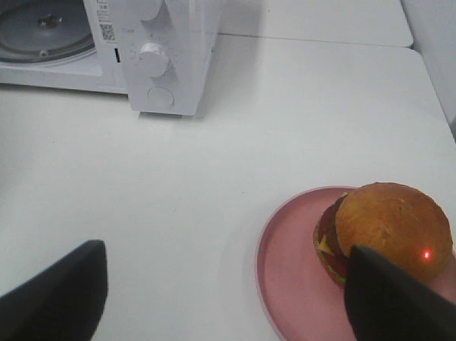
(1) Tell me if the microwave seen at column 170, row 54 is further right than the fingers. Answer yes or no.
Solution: no
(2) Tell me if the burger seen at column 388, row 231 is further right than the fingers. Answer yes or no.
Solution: yes
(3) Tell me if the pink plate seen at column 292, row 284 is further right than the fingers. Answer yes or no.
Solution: yes
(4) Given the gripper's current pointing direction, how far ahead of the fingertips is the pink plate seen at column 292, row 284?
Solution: 21.2 centimetres
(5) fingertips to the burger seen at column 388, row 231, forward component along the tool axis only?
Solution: 17.7 centimetres
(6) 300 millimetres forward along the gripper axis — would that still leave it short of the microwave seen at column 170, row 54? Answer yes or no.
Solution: yes
